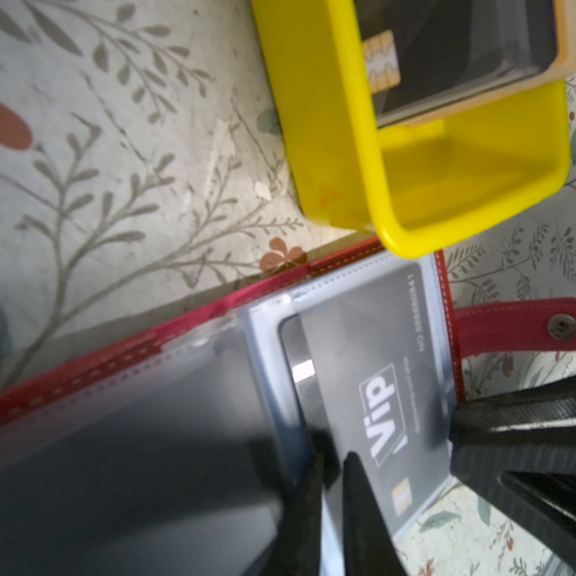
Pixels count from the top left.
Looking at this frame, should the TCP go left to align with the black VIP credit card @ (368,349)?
no
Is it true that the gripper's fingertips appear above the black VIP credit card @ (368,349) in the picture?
no
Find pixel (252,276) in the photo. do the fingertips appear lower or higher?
lower
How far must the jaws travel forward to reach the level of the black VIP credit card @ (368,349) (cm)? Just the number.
2.1
